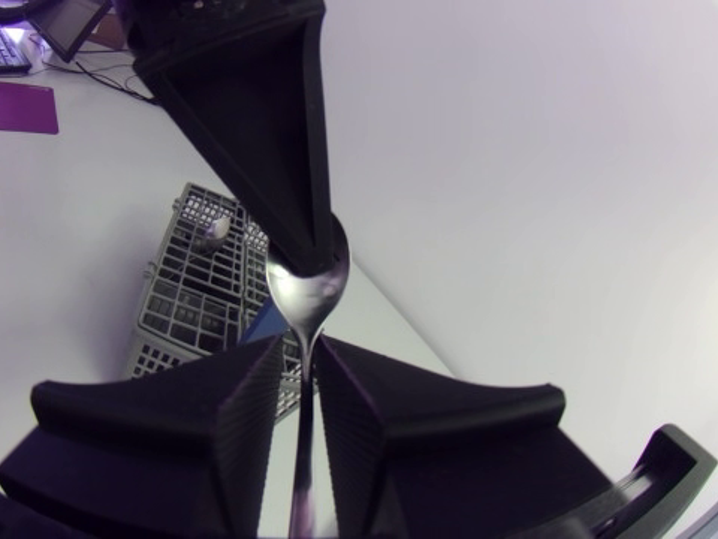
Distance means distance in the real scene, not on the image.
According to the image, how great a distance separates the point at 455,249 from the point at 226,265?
50.4 centimetres

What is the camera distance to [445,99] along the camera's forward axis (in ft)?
2.087

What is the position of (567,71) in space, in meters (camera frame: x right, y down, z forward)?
(0.439, -0.378, 0.500)

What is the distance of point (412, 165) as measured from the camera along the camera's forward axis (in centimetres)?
69.2

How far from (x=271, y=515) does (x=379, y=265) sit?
574 millimetres

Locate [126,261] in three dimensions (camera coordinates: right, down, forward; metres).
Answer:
(-0.274, -0.007, 0.335)

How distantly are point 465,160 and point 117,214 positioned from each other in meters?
0.623

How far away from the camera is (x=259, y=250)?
0.323 meters

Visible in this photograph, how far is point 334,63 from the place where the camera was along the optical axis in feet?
2.431

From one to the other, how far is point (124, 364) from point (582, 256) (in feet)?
2.356

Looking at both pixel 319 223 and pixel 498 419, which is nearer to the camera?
pixel 498 419

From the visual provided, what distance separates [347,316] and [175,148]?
50.3 centimetres

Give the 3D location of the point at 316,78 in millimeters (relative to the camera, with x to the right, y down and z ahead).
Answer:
(-10, -51, 81)

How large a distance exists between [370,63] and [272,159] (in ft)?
2.492

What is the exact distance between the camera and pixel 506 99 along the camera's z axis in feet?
1.890

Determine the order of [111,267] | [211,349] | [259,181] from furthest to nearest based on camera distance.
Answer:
1. [111,267]
2. [211,349]
3. [259,181]

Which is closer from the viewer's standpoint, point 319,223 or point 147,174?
point 319,223

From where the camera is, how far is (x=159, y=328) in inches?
7.23

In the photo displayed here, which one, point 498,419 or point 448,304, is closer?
point 498,419

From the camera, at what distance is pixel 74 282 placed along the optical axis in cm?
26.1

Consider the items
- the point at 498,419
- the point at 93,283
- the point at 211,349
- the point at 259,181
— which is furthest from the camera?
the point at 93,283

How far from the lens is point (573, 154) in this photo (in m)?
0.532

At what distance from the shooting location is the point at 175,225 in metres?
0.260
